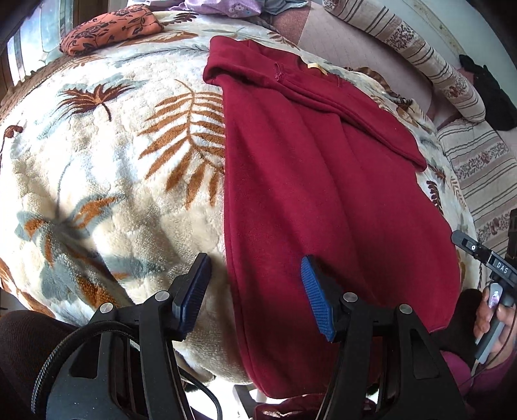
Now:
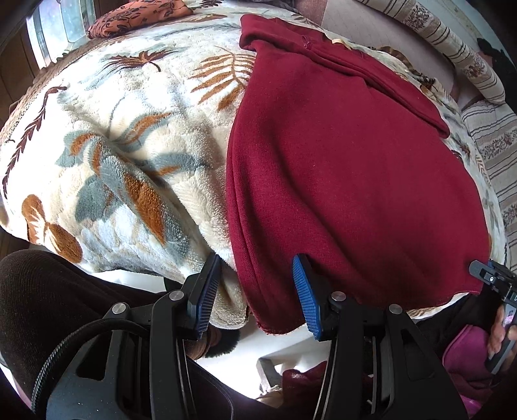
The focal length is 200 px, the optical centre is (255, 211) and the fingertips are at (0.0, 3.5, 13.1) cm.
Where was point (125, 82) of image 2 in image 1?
[72, 137]
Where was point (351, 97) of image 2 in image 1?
[324, 143]
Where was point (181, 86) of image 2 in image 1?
[130, 147]
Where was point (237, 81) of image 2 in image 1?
[190, 141]
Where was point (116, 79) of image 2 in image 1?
[64, 131]
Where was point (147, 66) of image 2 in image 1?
[98, 111]
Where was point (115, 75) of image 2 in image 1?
[65, 123]
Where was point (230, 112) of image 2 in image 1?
[180, 191]
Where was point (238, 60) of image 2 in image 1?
[197, 103]
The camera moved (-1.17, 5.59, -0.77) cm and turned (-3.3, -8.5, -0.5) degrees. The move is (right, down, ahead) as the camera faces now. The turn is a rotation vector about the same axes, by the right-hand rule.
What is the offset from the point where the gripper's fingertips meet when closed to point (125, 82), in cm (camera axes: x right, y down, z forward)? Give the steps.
In image 1: (72, 137)
Lens distortion: too large to triangulate
Depth by eye ≈ 13.8 cm
Right of the camera ≈ -13.3 cm
Down from the camera ≈ -13.1 cm
From the fingertips = (right, down, depth) − fingertips = (-13.3, -13.1, 13.8) − (0.0, 3.5, 13.1) = (-13.3, -16.6, 0.7) cm
Would the fingertips close on that exact spot? no
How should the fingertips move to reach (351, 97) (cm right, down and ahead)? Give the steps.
In image 1: (324, 143)
Lens distortion: too large to triangulate
Depth by eye ≈ 17.9 cm
Right of the camera ≈ 10.8 cm
Down from the camera ≈ -12.8 cm
From the fingertips = (right, down, depth) − fingertips = (10.8, -12.8, 17.9) − (0.0, 3.5, 13.1) = (10.8, -16.3, 4.8) cm
Would the fingertips close on that exact spot? no
